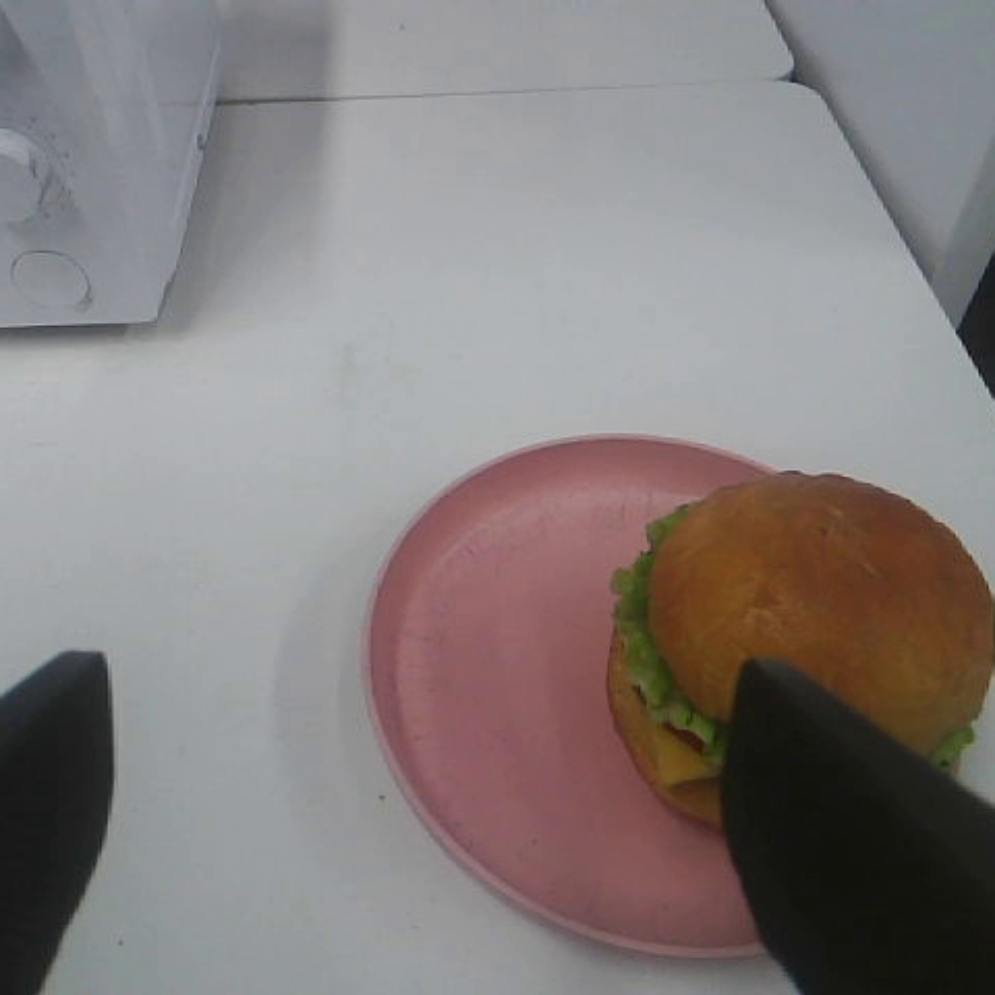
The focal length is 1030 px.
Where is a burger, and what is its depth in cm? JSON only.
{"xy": [807, 602], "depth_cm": 28.3}
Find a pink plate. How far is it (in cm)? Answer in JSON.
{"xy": [486, 624], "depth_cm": 40.0}
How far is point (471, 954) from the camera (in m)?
0.338
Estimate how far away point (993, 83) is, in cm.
48.9
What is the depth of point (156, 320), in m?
0.554
